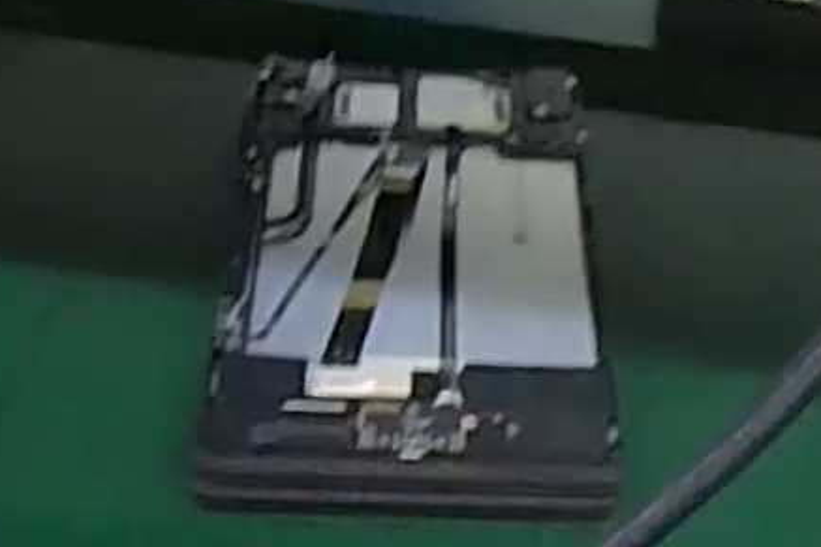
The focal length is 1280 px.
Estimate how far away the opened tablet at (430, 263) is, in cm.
53.7
